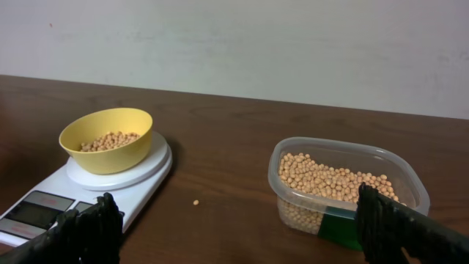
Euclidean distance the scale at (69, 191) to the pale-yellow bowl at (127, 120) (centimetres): 12.5
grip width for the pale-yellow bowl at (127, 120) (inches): 4.3
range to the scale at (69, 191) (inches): 12.1
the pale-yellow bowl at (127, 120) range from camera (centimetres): 37.4
